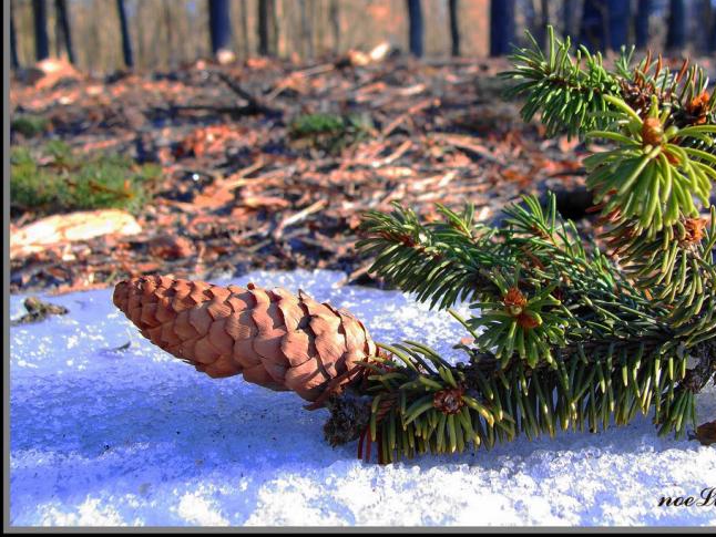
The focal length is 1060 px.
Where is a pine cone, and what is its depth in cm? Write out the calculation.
Position in the image: (248, 331)
Endpoints: (113, 300), (372, 355)
Size in the image = sqrt((372 - 113)^2 + (355 - 300)^2) = 265 px
True size ≈ 11.1 cm
Distance = focal length * true size / size in the image = 1060 * 11.1 / 265 = 44.4 cm
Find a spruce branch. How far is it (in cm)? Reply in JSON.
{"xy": [676, 92], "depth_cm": 45.8}
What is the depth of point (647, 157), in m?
0.391
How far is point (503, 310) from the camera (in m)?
0.432
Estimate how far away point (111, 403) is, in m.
0.497
